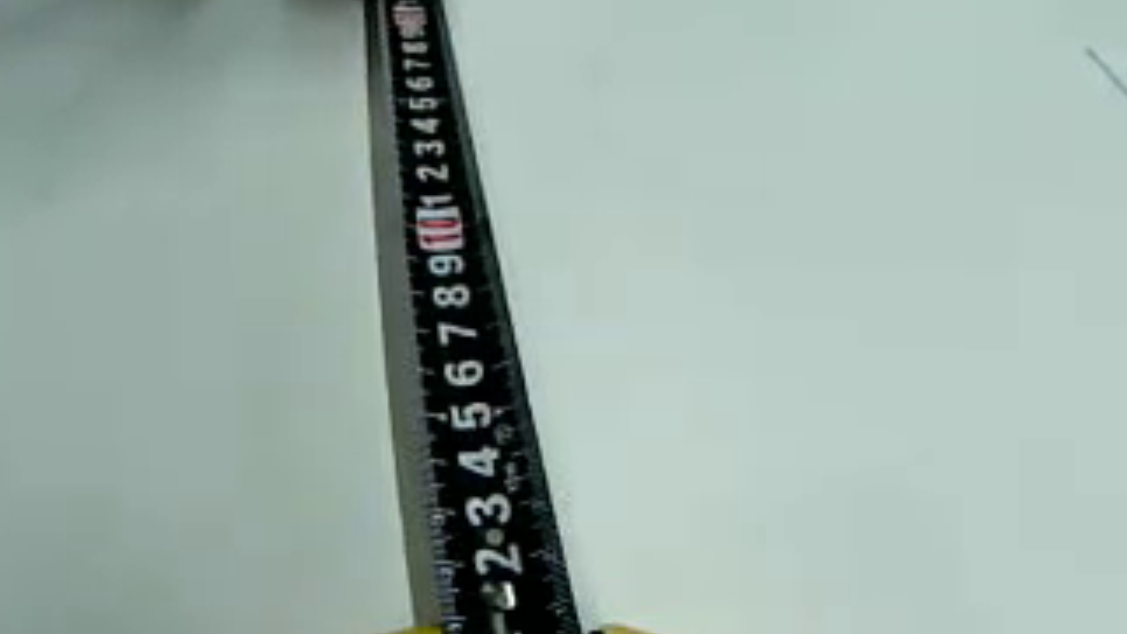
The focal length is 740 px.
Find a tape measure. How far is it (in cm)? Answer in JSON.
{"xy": [481, 495], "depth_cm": 13.1}
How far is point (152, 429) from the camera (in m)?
0.15
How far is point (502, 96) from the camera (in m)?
0.23
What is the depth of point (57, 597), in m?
0.12
